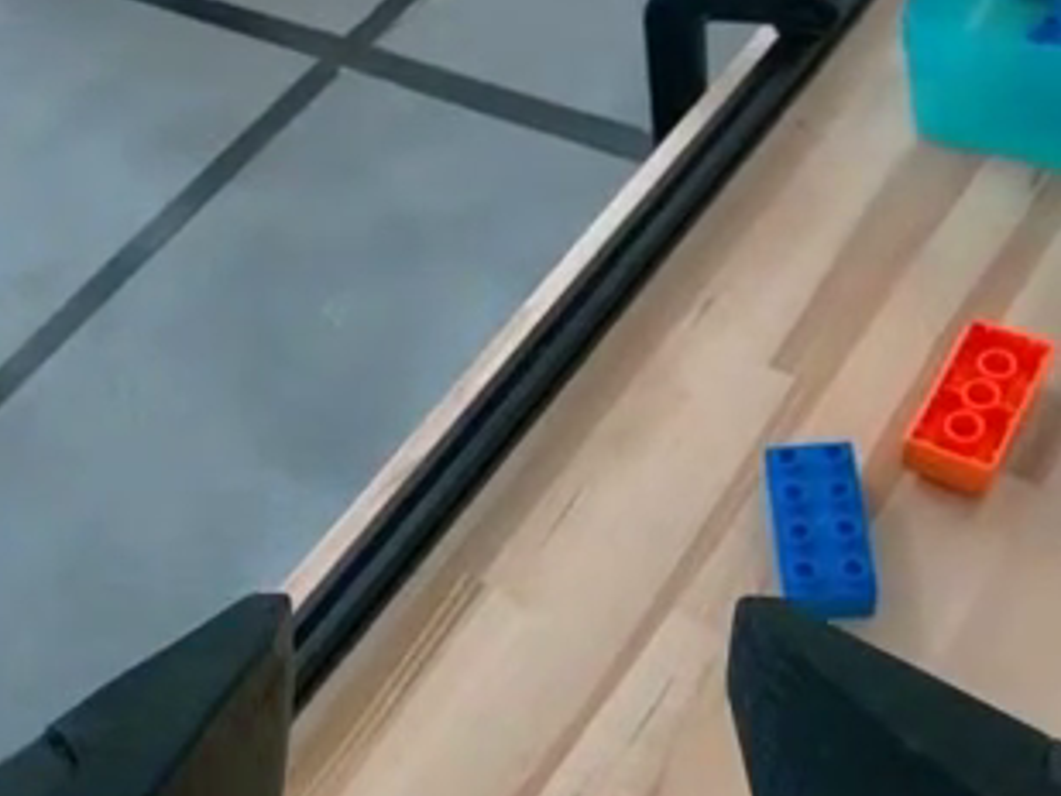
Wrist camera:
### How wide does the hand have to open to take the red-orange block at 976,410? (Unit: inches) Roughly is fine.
The red-orange block at 976,410: about 1 inch.

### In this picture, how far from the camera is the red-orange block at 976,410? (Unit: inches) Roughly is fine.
16 inches.

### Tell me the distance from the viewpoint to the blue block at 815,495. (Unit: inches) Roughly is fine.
Looks like 16 inches.

